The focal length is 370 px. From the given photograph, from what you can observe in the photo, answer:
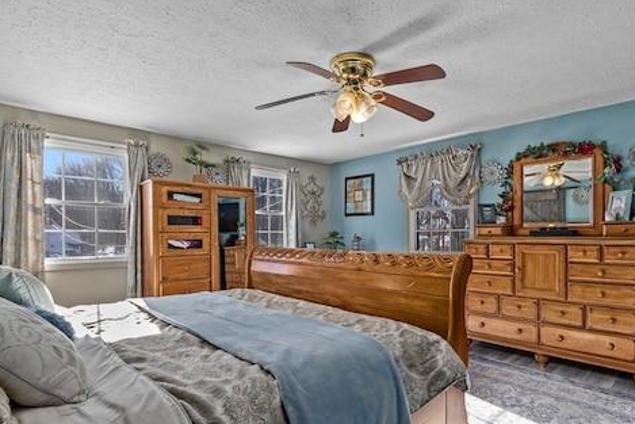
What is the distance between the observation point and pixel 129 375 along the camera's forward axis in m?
1.28

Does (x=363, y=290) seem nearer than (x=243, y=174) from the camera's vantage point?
Yes

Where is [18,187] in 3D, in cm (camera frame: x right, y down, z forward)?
(-269, -20, 367)

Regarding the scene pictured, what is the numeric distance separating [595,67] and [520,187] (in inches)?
57.4

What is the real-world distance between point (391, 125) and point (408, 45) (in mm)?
1711

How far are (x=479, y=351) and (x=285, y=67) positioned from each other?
3.31m

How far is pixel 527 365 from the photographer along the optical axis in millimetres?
3187

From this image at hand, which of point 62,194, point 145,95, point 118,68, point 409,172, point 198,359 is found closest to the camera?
point 198,359

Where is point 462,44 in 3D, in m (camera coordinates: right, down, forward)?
(0.92, -1.04, 2.29)

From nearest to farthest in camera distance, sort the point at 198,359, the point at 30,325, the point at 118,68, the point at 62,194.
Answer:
the point at 30,325 → the point at 198,359 → the point at 118,68 → the point at 62,194

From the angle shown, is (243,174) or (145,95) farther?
(243,174)

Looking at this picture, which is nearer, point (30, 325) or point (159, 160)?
point (30, 325)

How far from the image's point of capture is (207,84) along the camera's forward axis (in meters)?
3.06

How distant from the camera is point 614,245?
9.09 ft

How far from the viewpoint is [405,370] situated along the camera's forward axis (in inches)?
62.2

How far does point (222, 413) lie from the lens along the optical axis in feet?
3.64

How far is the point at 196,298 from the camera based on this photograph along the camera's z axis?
8.67 ft

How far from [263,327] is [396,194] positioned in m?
3.68

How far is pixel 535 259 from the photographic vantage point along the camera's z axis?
10.5 feet

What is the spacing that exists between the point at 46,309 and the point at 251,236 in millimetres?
2758

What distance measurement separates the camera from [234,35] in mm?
2327

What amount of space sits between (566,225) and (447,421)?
2537mm

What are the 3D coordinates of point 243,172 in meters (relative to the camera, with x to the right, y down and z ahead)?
(-0.95, -0.50, 5.06)
